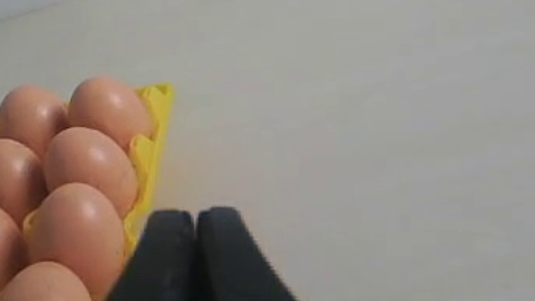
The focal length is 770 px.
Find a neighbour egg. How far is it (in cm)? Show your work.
Position in the image: (83, 155)
Edges: (49, 150), (136, 185)
Size in the image = sqrt((136 - 49)**2 + (185 - 150)**2) = 94 px
Actual size ~ 4.6 cm
Depth = focal length * actual size / size in the image = 770 * 4.6 / 94 = 37.7 cm
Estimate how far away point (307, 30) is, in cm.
54.4
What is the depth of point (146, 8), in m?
0.649
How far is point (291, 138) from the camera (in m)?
0.446
